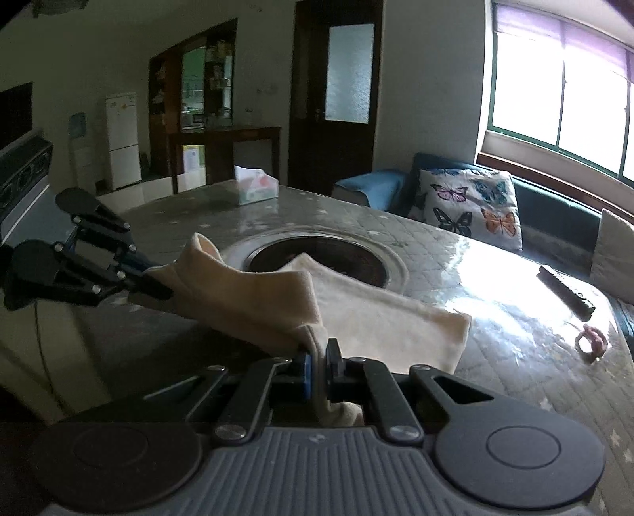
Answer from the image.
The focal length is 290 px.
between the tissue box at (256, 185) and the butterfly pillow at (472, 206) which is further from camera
The butterfly pillow
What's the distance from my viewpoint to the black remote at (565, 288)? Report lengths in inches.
~17.4 in
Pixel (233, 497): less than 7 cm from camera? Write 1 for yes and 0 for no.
1
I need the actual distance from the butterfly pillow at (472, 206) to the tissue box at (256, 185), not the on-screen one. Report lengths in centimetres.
~124.2 cm
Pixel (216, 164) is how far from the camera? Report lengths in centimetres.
~309.9 cm
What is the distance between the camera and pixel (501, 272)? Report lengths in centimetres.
~50.6 cm
